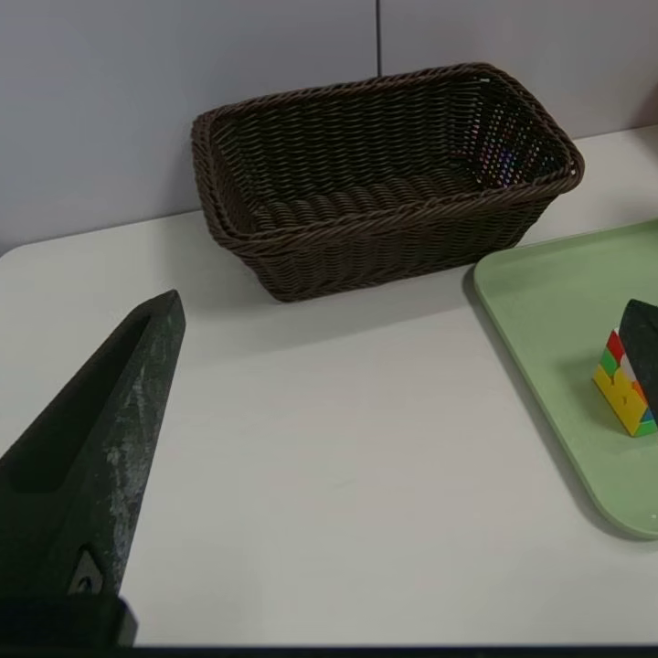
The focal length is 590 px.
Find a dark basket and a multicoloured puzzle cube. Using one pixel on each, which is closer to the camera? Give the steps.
Dark basket: at (387, 176), depth ≈ 59.9 cm
Multicoloured puzzle cube: at (614, 377), depth ≈ 40.9 cm
Comparison: 40.9 < 59.9
Closer to the camera: multicoloured puzzle cube
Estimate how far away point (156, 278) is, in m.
0.546
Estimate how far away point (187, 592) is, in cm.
35.6
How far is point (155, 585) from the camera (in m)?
0.359
